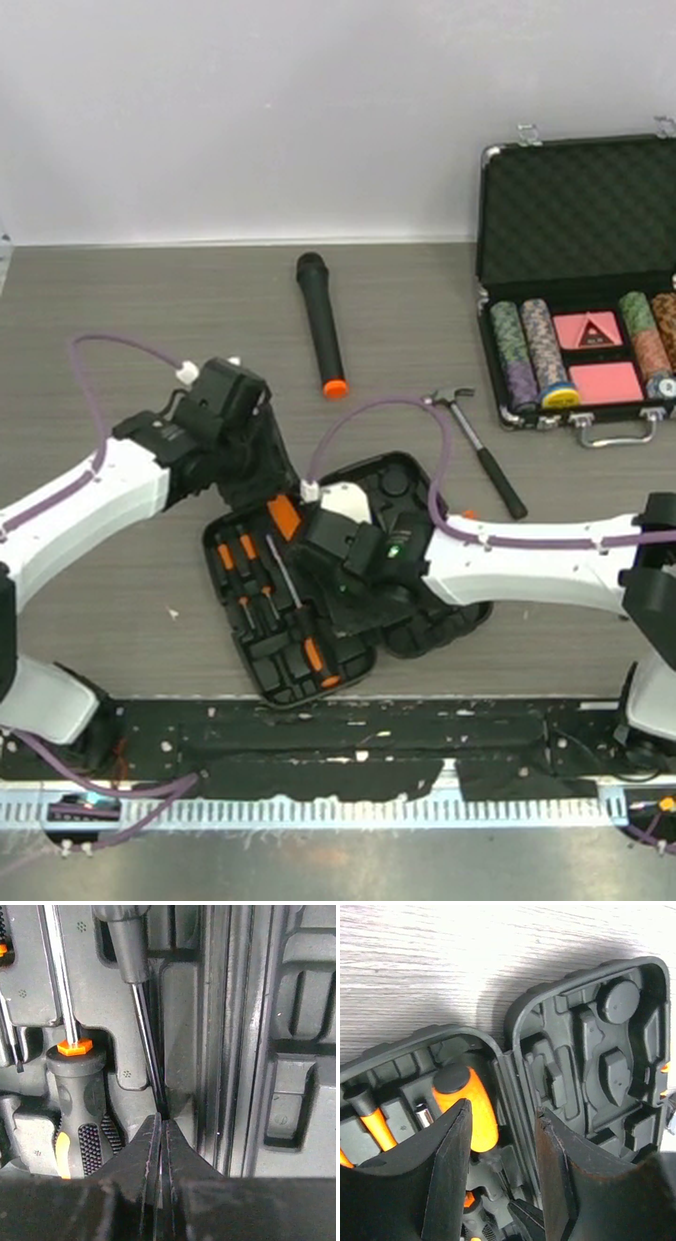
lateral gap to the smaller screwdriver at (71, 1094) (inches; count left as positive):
1.5
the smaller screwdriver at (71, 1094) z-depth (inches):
5.5
